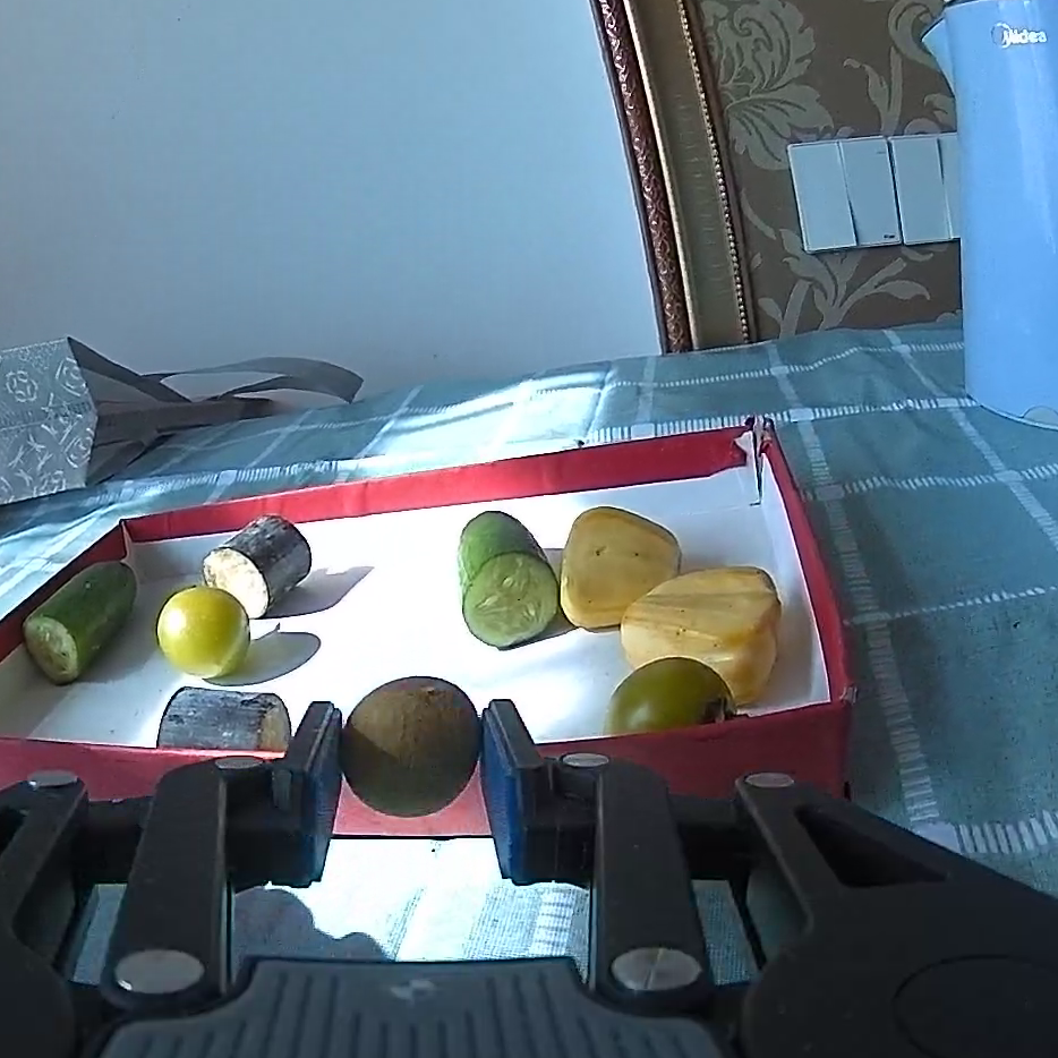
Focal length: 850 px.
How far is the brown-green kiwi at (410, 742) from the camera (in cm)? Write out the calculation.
True size ≈ 2.2 cm
Endpoints: (403, 816), (417, 676)
Size in the image = √((417 − 403)² + (816 − 676)²) = 141 px
Distance from the camera = focal length × true size ÷ size in the image = 850 × 2.2 ÷ 141 = 13.3 cm
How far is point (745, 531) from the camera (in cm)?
31.5
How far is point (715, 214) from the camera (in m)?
0.617
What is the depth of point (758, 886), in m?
0.075
